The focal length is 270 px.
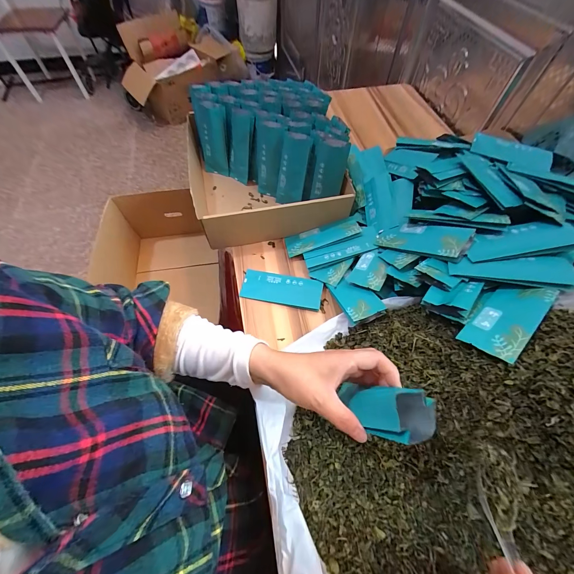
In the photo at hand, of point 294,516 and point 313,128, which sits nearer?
point 294,516

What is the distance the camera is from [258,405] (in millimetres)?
331

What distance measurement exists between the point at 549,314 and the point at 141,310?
47.6cm

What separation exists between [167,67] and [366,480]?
2.093 metres

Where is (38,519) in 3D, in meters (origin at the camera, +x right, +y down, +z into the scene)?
(-0.113, 0.106, 0.123)

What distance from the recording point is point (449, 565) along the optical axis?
0.258m

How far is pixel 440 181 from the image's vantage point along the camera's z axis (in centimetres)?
43.8

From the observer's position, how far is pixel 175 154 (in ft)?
5.481

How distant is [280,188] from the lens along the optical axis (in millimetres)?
544

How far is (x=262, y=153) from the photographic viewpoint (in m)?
0.524

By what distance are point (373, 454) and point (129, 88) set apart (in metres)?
2.177

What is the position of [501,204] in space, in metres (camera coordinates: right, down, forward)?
(0.318, -0.122, 0.401)

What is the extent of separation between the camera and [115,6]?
143.2 centimetres

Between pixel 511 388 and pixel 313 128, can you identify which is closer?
pixel 511 388

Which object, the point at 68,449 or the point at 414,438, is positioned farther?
the point at 414,438

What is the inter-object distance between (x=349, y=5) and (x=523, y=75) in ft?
3.481

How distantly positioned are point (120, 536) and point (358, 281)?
1.264ft

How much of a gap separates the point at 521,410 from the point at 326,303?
0.878 feet

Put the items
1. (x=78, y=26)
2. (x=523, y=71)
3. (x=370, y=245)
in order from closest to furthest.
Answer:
(x=370, y=245), (x=523, y=71), (x=78, y=26)

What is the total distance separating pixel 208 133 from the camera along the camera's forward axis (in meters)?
0.530

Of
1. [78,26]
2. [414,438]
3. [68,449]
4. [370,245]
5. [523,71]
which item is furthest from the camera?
[78,26]

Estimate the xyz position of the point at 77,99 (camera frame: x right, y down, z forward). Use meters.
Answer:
(-1.380, -1.240, 1.787)

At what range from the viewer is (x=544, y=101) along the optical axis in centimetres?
50.6
